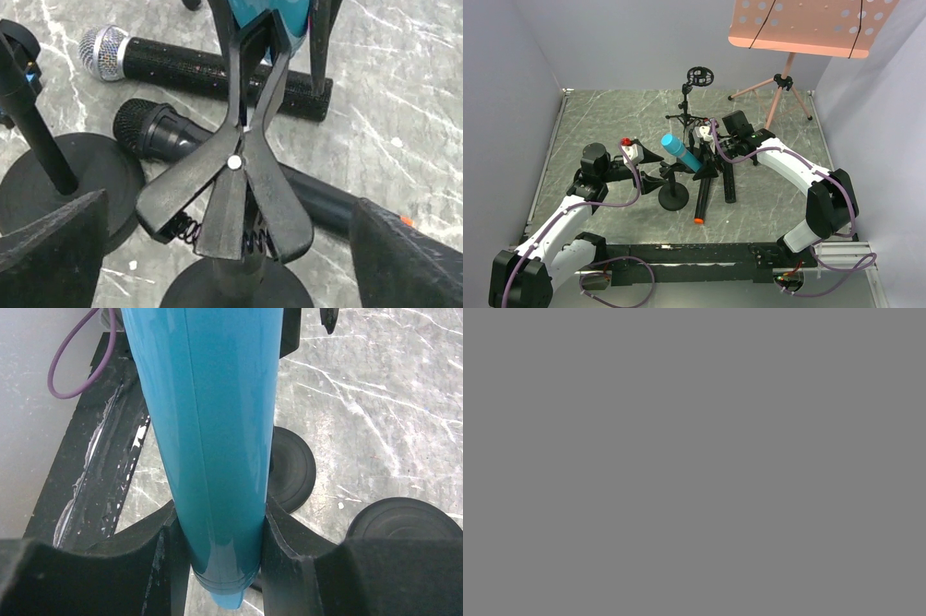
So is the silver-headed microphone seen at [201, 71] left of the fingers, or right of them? left
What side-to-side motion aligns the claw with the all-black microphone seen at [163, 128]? left by 6.1 centimetres
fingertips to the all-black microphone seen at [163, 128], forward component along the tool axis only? 16.2 centimetres
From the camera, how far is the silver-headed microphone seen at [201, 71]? 41.0 centimetres
